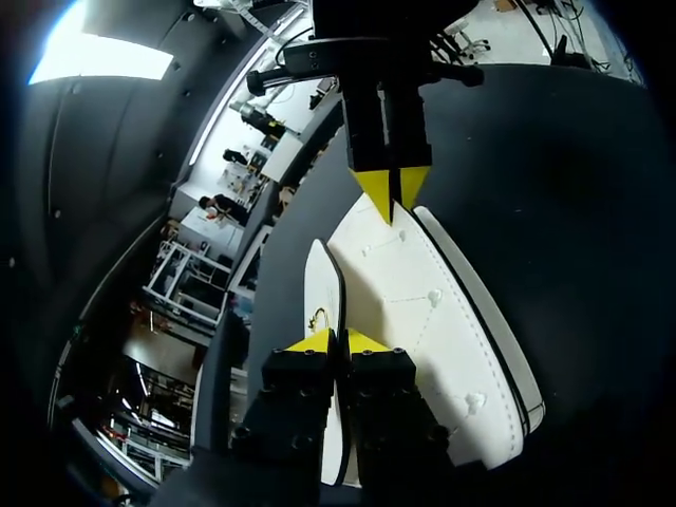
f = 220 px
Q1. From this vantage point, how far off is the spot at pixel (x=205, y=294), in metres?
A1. roughly 3.39 m

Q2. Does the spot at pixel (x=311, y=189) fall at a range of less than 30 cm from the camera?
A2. nope

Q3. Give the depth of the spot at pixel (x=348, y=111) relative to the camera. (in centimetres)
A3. roughly 11 cm

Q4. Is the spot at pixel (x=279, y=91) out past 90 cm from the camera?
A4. yep

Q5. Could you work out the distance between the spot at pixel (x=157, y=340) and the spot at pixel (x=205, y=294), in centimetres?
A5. roughly 189 cm

